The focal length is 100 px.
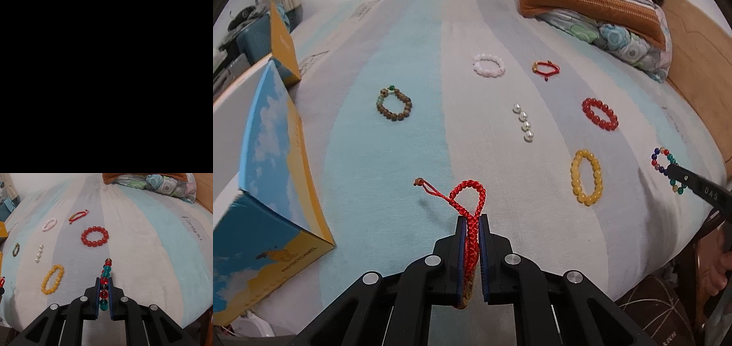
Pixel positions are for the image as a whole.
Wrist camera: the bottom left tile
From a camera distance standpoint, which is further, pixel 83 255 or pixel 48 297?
pixel 83 255

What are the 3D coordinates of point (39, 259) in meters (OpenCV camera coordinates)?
(-0.193, 0.002, 0.227)

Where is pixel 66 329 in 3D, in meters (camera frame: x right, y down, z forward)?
(-0.023, 0.041, 0.041)

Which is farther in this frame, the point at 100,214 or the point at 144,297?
the point at 100,214

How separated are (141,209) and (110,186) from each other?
44.9 cm

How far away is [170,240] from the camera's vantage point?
0.23 metres

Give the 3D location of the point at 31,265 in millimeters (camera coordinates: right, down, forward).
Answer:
(-219, 19, 218)

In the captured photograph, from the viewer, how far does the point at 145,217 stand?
0.965 feet

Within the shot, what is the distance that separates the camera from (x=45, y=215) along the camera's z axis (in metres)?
0.39

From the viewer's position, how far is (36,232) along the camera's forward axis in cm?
30.6

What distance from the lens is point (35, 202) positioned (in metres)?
0.62

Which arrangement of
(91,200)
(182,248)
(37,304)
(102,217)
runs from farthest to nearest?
(91,200), (102,217), (182,248), (37,304)

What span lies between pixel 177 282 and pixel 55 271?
0.927 ft

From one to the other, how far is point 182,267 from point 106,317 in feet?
0.68

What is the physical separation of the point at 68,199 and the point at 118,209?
1.222 feet

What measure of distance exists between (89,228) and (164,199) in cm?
50.5

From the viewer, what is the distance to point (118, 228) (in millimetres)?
267

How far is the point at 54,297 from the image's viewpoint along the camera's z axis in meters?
0.17

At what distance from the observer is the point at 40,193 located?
720mm

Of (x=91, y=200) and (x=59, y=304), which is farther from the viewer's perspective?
(x=91, y=200)

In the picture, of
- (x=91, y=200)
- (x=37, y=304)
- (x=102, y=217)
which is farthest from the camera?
(x=91, y=200)

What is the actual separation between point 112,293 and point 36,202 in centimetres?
103.6

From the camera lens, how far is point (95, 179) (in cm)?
69.4
